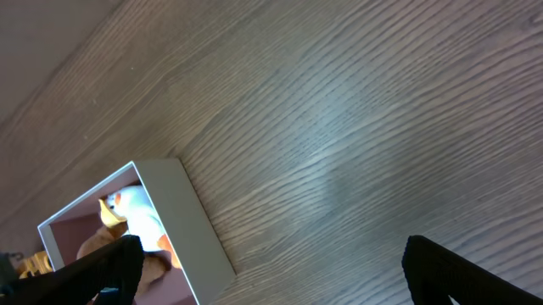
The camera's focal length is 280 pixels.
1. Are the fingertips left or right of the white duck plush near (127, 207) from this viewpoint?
right
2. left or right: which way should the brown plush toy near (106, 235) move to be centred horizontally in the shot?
right
